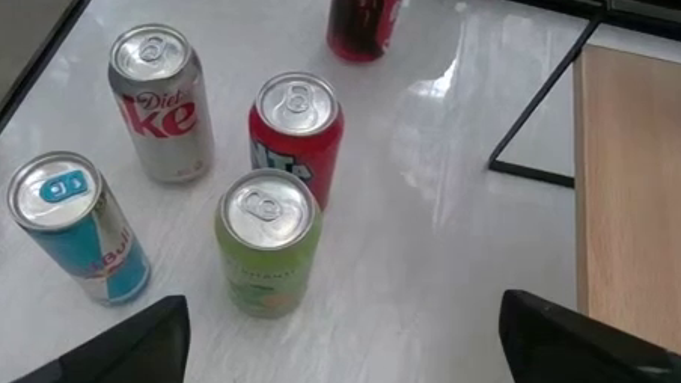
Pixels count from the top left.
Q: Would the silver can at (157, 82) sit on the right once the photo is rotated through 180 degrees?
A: yes
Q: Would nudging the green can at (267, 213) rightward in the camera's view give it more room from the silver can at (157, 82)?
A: yes
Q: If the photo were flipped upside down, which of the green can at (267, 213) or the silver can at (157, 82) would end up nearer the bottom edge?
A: the silver can
